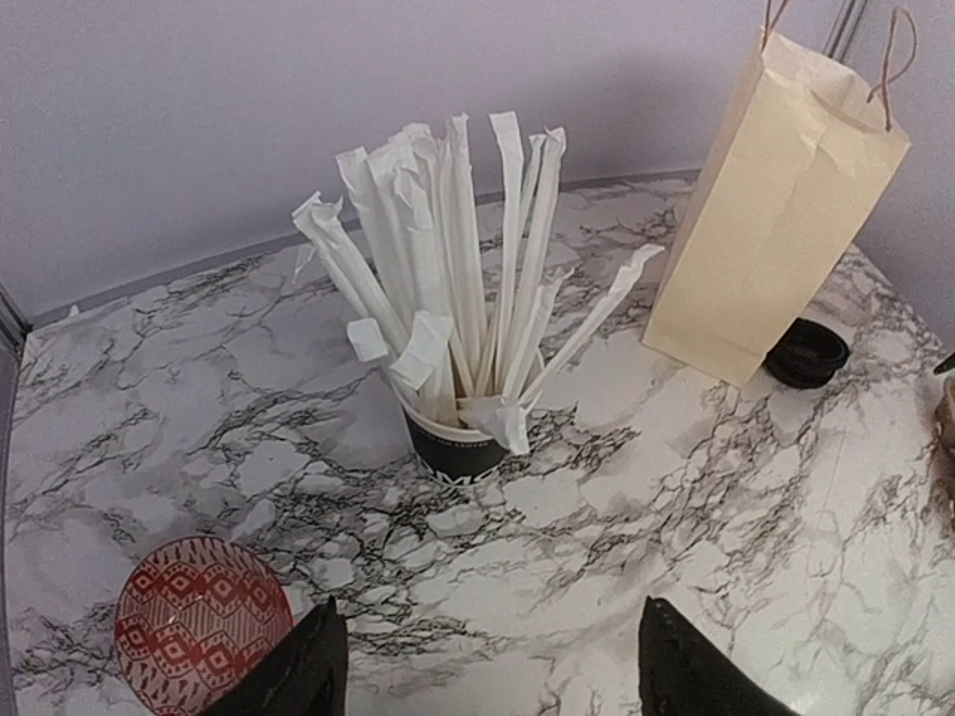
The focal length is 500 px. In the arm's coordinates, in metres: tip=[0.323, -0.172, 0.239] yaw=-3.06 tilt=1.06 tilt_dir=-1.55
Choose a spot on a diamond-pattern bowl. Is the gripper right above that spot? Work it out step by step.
Diamond-pattern bowl: at (203, 610)
Where the gripper would land: (450, 668)
Error right in the picture: about -0.165 m
Error up in the picture: about 0.019 m
Picture right, in the arm's axes = (cos(yaw), sin(yaw)) = (cos(-3.06), sin(-3.06)) = (-0.997, -0.082)
Picture up, in the arm's axes = (-sin(yaw), cos(yaw)) = (0.082, -0.997)
Move = error right * picture right + error up * picture up = -0.165 * (-0.997, -0.082) + 0.019 * (0.082, -0.997) = (0.166, -0.005) m
New position = tip + move = (0.323, -0.172) + (0.166, -0.005) = (0.489, -0.177) m
Distance to move = sqrt(0.166^2 + (-0.005)^2) = 0.166 m
Lined up (within 0.02 m)? 0.166 >= 0.02, so no
